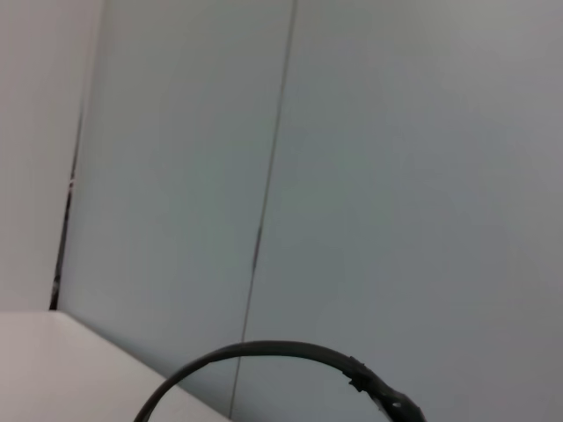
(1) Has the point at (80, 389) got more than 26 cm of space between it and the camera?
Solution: Yep
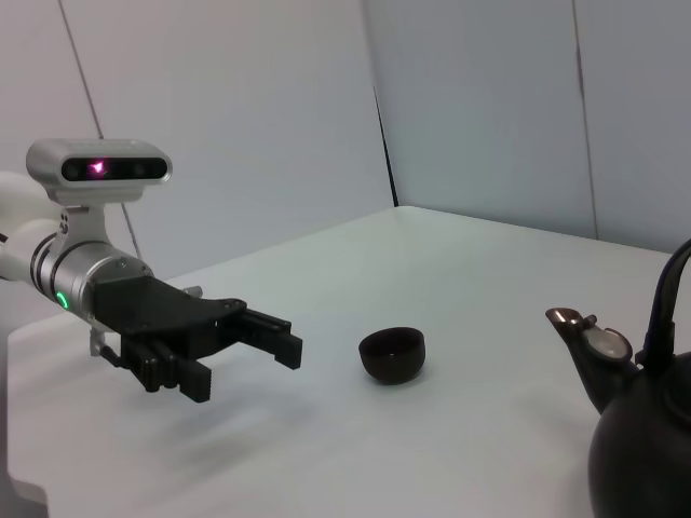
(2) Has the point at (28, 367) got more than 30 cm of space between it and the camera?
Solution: Yep
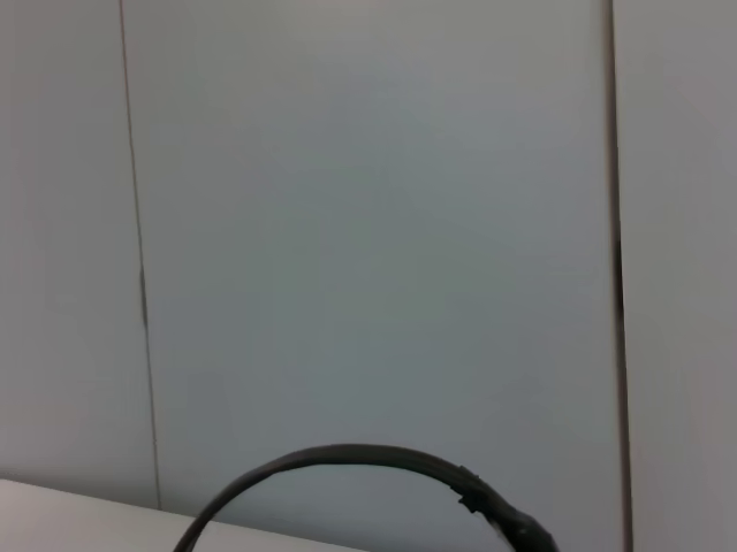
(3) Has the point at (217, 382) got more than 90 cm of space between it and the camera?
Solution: Nope
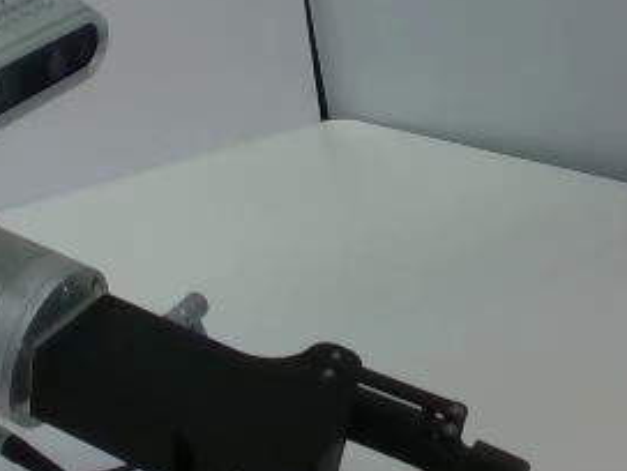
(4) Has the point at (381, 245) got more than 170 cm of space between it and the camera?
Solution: Nope
